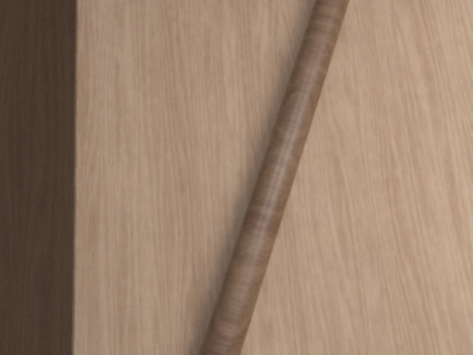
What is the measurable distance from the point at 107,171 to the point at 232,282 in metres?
0.126

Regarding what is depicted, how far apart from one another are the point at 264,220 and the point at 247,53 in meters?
0.144

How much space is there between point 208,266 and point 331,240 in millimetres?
86

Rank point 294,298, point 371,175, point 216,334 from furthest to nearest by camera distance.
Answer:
point 371,175, point 294,298, point 216,334

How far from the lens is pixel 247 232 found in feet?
1.430

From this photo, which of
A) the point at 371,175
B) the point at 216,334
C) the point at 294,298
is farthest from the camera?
the point at 371,175

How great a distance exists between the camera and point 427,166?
477 millimetres

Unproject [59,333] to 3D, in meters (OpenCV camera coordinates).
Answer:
(-0.285, 0.250, 1.076)

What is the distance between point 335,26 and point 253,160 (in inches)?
4.62

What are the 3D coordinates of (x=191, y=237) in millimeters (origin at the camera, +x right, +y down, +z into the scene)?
(-31, 41, 460)

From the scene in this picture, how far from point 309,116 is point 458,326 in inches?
6.76

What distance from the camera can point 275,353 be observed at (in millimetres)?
432

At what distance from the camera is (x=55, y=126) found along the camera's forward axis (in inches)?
47.48

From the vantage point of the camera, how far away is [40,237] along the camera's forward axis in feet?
3.717

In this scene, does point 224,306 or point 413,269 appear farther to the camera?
point 413,269

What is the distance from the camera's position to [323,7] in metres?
0.496

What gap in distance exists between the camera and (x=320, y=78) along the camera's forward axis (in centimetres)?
47.9

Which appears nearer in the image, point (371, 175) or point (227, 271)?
point (227, 271)

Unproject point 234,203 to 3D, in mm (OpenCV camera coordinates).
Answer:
(-1, 18, 468)

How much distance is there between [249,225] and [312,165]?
0.073 meters

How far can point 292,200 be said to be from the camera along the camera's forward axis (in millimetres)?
469

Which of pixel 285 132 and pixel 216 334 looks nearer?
pixel 216 334

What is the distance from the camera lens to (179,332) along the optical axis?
1.433 ft
